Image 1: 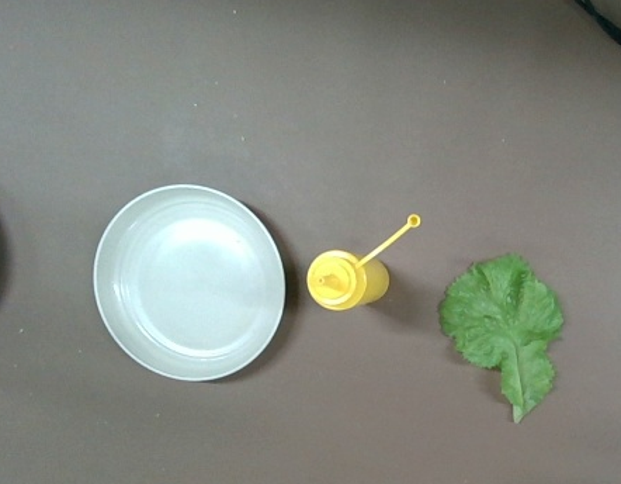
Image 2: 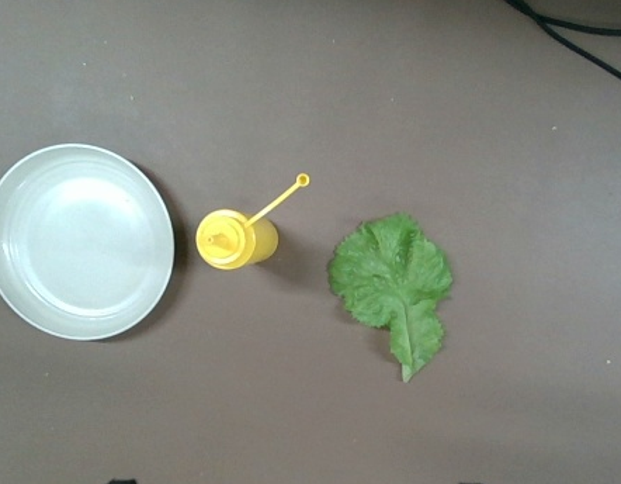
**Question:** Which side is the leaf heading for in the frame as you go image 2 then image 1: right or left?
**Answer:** right

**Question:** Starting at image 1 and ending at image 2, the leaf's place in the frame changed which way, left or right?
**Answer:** left

